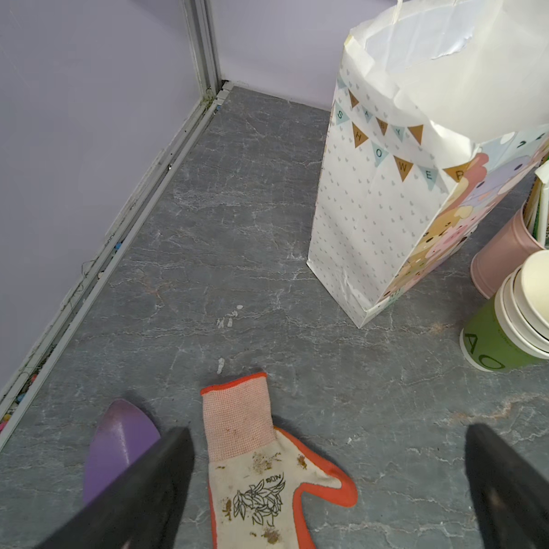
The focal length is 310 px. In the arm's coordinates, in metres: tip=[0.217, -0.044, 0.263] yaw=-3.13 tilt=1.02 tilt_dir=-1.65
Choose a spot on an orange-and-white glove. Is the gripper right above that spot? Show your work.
Orange-and-white glove: pixel (263, 467)
Going straight down, the gripper lands at: (285, 462)
Gap right in the image ≈ -0.020 m
Gap up in the image ≈ -0.005 m
Image right, in the arm's axes = (cos(yaw), sin(yaw)) = (cos(-3.13), sin(-3.13)) = (-1.000, -0.012)
Image up, in the arm's axes = (-sin(yaw), cos(yaw)) = (0.012, -1.000)
Move = gap right * image right + gap up * image up = -0.020 * (-1.000, -0.012) + (-0.005) * (0.012, -1.000) = (0.020, 0.005) m
New position = tip + move = (0.217, -0.044) + (0.020, 0.005) = (0.237, -0.039) m
Distance to move = sqrt(0.020^2 + 0.005^2) = 0.021 m
Lined up (within 0.02 m)? 0.021 >= 0.02, so no
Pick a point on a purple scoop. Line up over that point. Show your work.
Purple scoop: pixel (126, 433)
Going straight down, the gripper lands at: (285, 462)
Gap right in the image ≈ -0.155 m
Gap up in the image ≈ 0.023 m
Image right, in the arm's axes = (cos(yaw), sin(yaw)) = (cos(-3.13), sin(-3.13)) = (-1.000, -0.012)
Image up, in the arm's axes = (-sin(yaw), cos(yaw)) = (0.012, -1.000)
Move = gap right * image right + gap up * image up = -0.155 * (-1.000, -0.012) + 0.023 * (0.012, -1.000) = (0.155, -0.021) m
New position = tip + move = (0.217, -0.044) + (0.155, -0.021) = (0.372, -0.065) m
Distance to move = sqrt(0.155^2 + (-0.021)^2) = 0.156 m
Already lined up (within 0.02 m)? 0.156 >= 0.02, so no
